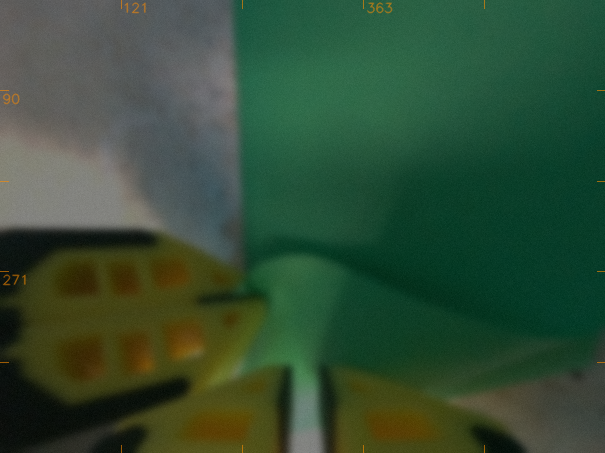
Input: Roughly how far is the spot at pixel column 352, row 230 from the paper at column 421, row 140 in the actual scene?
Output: 2.9 centimetres
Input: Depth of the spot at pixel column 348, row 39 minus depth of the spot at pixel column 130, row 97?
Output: -7.2 centimetres
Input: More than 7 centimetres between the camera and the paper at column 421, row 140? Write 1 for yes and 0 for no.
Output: 1
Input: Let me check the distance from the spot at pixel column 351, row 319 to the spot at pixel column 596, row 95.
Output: 6.7 centimetres
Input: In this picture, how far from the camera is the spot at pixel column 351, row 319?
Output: 10.1 centimetres
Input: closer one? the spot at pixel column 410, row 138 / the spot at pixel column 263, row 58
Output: the spot at pixel column 410, row 138
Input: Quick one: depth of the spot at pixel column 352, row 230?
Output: 10.1 centimetres
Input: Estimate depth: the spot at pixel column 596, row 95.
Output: 6.3 centimetres
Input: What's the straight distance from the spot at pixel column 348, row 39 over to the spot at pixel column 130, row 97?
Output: 10.8 centimetres
